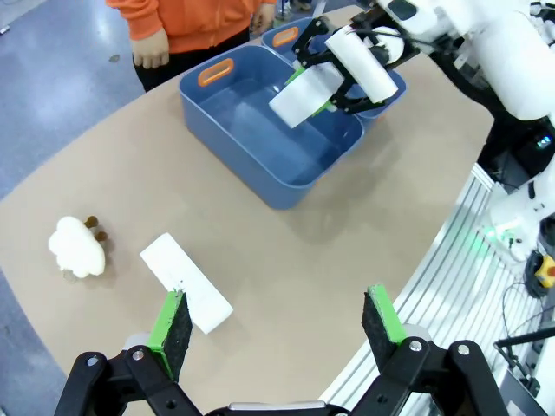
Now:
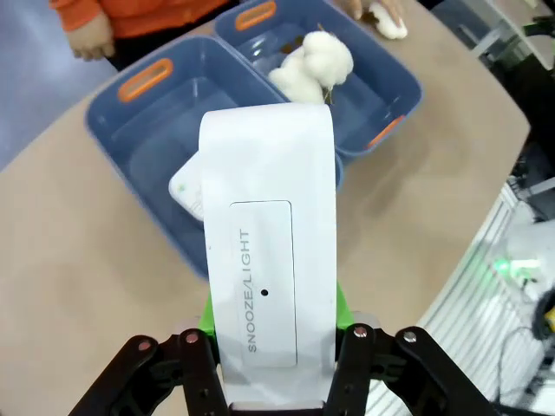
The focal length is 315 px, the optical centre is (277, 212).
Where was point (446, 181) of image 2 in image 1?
[431, 152]
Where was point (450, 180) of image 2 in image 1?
[434, 151]
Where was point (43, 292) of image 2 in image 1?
[123, 228]
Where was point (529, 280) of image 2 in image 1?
[514, 240]
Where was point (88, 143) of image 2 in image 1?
[165, 118]
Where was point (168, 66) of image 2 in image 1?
[230, 64]
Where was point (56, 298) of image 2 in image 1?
[137, 232]
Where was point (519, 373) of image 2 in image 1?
[523, 325]
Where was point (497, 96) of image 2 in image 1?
[464, 96]
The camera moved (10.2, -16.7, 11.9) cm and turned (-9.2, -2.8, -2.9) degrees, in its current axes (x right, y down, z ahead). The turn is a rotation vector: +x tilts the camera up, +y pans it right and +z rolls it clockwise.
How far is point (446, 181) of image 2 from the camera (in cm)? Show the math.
Match in image 1: (431, 152)
Lens distortion: too large to triangulate
Depth by eye ≈ 48.6 cm
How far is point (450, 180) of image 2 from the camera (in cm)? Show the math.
Match in image 1: (434, 151)
Lens distortion: too large to triangulate
Depth by eye ≈ 48.9 cm
